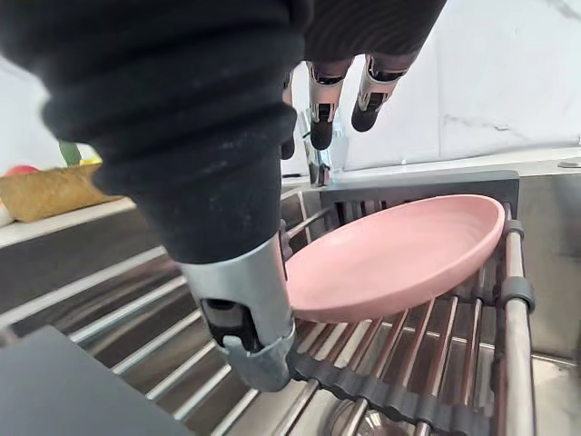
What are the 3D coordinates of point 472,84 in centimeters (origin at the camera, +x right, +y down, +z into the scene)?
(26.3, -20.1, 37.9)

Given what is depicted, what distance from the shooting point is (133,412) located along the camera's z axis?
0.10m

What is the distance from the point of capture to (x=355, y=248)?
0.943ft

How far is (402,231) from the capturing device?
0.919 ft

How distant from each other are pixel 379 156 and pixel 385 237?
0.795 ft

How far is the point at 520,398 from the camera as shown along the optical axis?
6.8 cm

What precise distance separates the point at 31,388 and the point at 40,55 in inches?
4.74

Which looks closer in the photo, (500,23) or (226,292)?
(226,292)

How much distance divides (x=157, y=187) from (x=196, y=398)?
0.19 meters

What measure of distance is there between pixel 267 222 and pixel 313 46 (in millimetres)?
50

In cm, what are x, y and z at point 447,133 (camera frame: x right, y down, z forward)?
(24.4, -14.2, 40.9)

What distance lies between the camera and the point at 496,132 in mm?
375

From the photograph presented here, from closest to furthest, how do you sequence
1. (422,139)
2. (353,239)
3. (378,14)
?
(378,14), (353,239), (422,139)

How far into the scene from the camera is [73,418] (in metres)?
0.09

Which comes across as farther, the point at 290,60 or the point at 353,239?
the point at 353,239

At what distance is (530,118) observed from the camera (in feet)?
1.15

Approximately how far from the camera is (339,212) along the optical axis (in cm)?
39.8

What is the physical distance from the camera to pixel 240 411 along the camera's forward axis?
175 mm

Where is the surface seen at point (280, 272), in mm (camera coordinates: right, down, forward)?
(-1, 11, 71)

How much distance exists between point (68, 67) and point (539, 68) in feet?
1.62

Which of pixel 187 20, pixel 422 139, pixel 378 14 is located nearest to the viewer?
pixel 187 20

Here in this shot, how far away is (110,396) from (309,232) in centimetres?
34.8

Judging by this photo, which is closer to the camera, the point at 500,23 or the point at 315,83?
the point at 315,83
